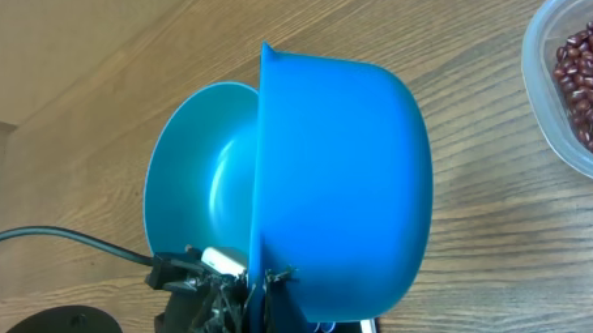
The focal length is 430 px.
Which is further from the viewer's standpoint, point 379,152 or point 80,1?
point 80,1

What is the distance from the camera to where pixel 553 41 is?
24.9 centimetres

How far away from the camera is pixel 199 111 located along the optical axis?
14.53 inches

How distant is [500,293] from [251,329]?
0.866 ft

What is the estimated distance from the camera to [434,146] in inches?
13.14

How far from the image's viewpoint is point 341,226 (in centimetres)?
9.8

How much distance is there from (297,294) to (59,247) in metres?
0.695

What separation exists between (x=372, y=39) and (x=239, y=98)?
0.136 m

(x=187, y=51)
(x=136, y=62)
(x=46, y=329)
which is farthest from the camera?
(x=136, y=62)

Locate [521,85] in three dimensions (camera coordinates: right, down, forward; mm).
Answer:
(157, -57, 306)

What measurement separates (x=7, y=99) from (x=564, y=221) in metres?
0.911

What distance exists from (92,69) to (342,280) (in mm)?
752

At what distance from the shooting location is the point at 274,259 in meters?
0.094

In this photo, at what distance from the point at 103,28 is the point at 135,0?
85mm

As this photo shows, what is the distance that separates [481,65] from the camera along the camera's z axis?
1.064 ft

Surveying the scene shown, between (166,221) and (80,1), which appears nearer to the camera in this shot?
(166,221)

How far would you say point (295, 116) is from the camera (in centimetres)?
10.0

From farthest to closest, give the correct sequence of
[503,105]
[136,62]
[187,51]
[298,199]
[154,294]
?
1. [136,62]
2. [187,51]
3. [154,294]
4. [503,105]
5. [298,199]

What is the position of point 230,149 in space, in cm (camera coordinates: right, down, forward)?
(-6.3, -1.6, 40.0)

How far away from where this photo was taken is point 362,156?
10.1 centimetres

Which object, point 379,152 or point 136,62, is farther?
point 136,62

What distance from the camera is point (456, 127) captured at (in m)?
0.327

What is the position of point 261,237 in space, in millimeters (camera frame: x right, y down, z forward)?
(-8, 15, 93)
